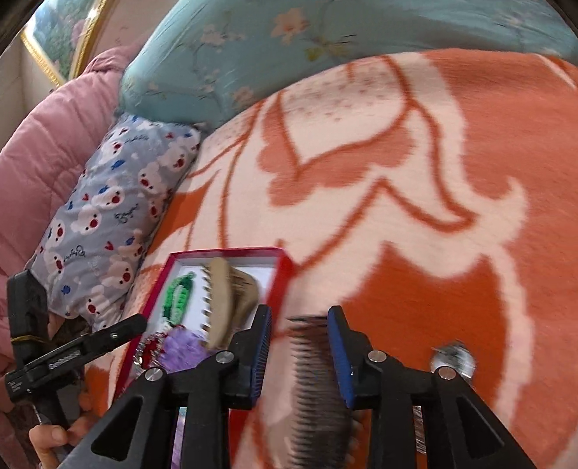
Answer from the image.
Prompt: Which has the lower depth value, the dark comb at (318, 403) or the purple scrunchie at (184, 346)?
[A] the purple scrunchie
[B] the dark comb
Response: B

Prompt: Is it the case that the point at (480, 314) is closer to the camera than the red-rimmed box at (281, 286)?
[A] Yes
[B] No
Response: A

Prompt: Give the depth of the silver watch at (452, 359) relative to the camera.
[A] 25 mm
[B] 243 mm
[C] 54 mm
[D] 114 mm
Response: D

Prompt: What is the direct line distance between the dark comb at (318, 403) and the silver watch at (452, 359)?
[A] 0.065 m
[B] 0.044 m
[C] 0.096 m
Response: C

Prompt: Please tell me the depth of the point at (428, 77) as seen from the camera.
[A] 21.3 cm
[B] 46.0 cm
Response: A

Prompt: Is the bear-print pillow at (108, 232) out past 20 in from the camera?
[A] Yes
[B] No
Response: B

